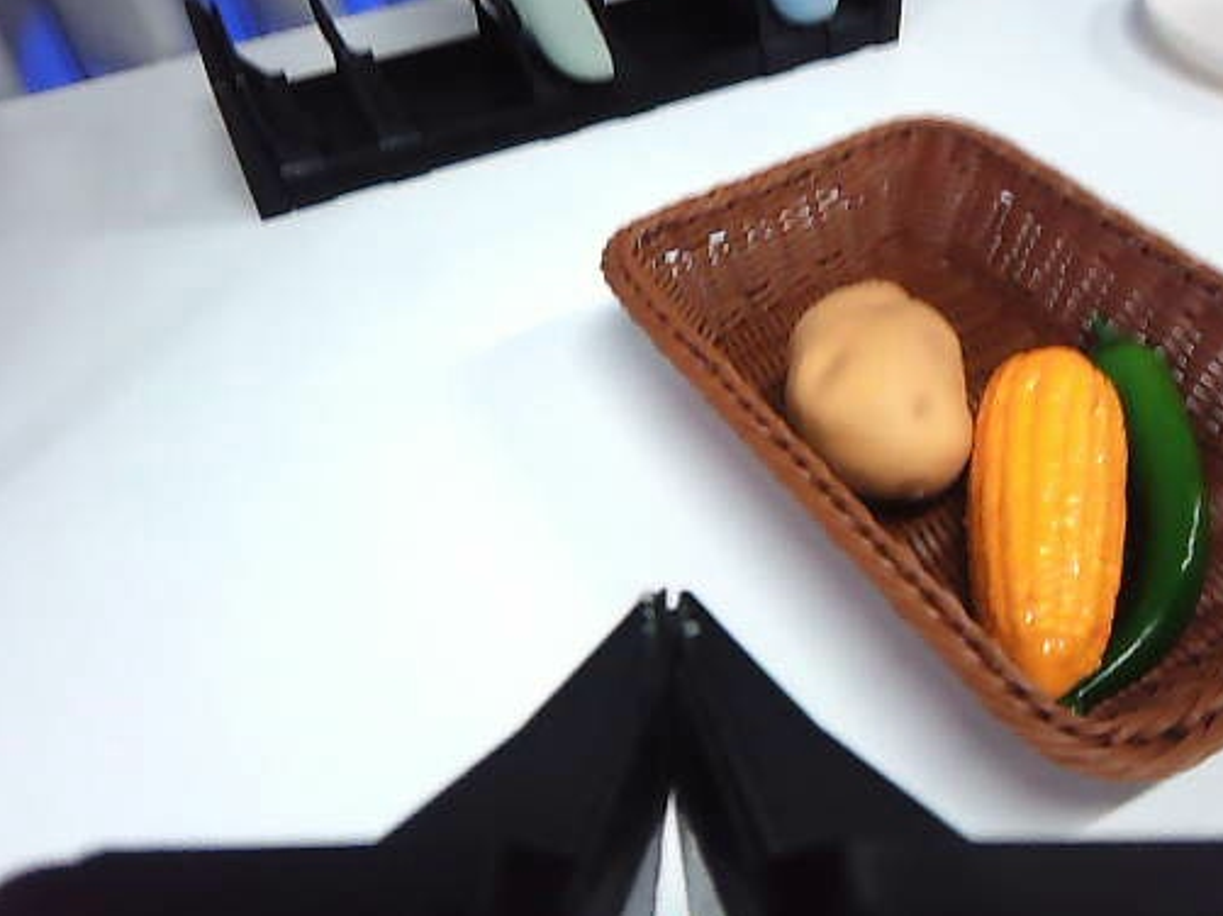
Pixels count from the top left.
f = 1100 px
(1) Grasp planning: width of the potato (mm)?
Solution: 64
(2) Compute the depth of the corn in camera coordinates. In mm, please.
Solution: 356
(3) Compare the depth of the table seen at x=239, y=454 and the cucumber. Which is farther?
Solution: table
(4) how far away is the potato from the camera in this shot
In mm, please.
Solution: 380
